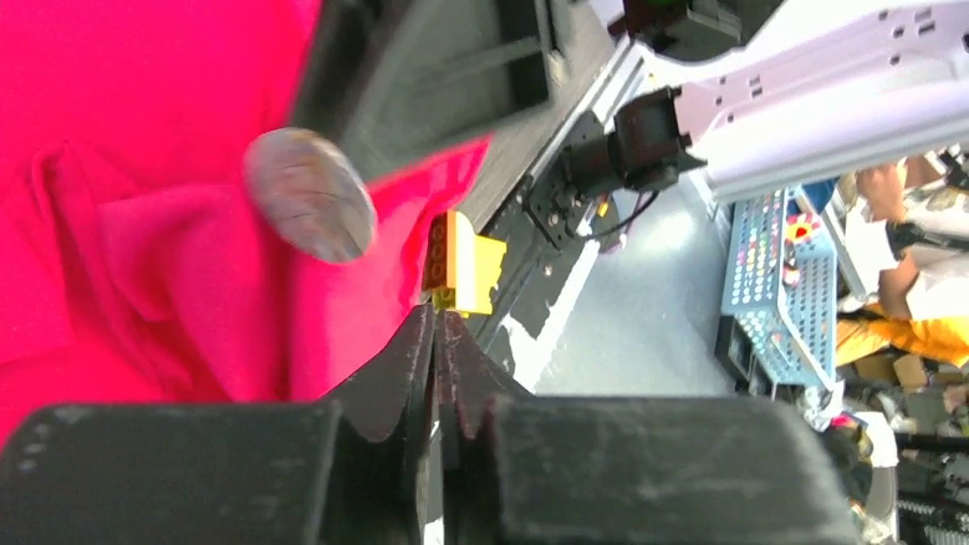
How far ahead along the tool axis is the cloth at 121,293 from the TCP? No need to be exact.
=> 9 cm.
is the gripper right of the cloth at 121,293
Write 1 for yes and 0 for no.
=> 1
